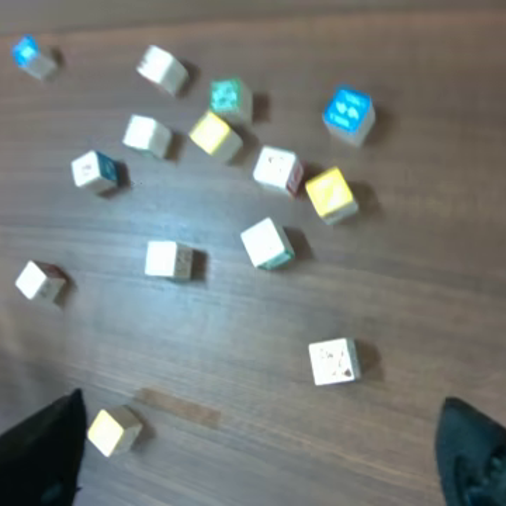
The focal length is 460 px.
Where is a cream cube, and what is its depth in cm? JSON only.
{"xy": [114, 430], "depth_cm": 39.1}
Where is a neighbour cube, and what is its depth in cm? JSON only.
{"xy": [263, 238], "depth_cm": 37.4}
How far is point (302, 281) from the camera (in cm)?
38.7
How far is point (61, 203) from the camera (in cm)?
50.2
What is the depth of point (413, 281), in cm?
35.5
